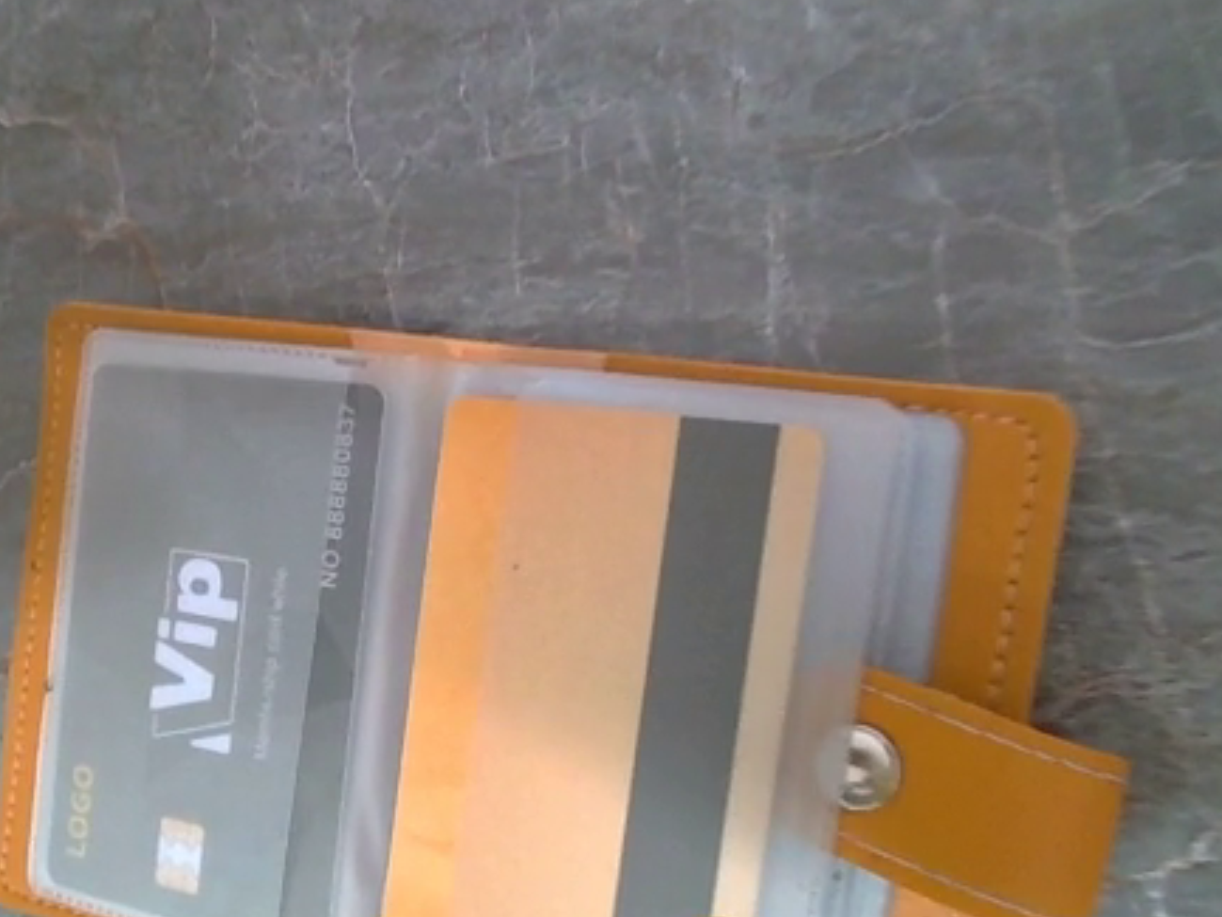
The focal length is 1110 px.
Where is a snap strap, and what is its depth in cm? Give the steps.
Position in the image: (969, 802)
Edges: (942, 904), (1011, 719)
Span in pixels = sqrt((1011 - 942)^2 + (904 - 719)^2) = 197 px
True span: about 2.2 cm
Distance from the camera = focal length * true span / span in pixels = 1110 * 2.2 / 197 = 12.4 cm
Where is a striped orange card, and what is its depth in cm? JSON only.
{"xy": [602, 737], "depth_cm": 14.0}
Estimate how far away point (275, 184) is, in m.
0.18
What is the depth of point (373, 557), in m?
0.16
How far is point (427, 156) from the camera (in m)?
0.17
